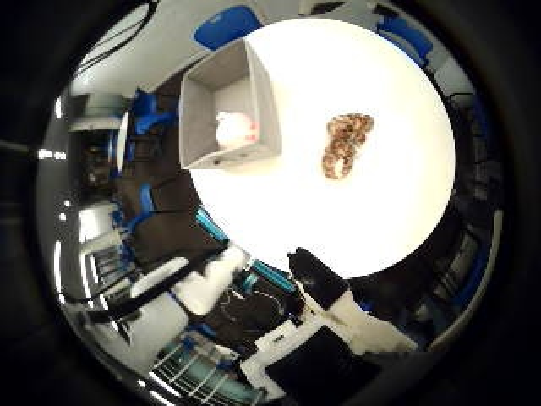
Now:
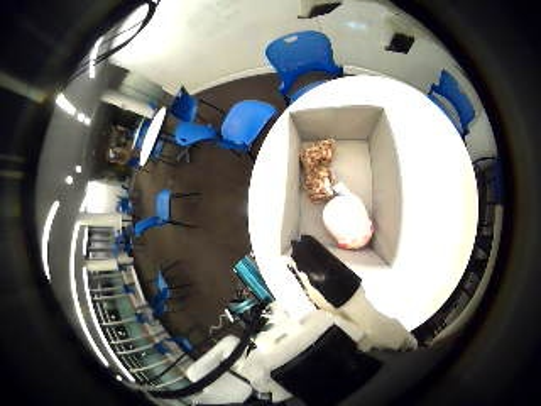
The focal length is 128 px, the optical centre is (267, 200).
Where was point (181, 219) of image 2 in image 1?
[167, 207]
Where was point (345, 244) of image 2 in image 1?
[237, 148]
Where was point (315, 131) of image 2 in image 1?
[215, 81]
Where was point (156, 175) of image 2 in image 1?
[137, 178]
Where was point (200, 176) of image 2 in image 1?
[174, 163]
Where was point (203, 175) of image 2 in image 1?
[176, 161]
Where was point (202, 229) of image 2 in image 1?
[187, 211]
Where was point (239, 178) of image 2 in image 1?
hidden
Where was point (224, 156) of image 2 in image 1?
hidden
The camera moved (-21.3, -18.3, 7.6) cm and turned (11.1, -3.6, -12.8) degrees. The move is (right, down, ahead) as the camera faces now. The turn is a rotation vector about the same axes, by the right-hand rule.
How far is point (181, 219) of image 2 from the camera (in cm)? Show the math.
In image 1: (167, 207)
Lens distortion: too large to triangulate
Depth by eye ≈ 205.2 cm
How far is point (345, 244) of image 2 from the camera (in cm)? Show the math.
In image 1: (237, 148)
Lens distortion: too large to triangulate
Depth by eye ≈ 25.6 cm
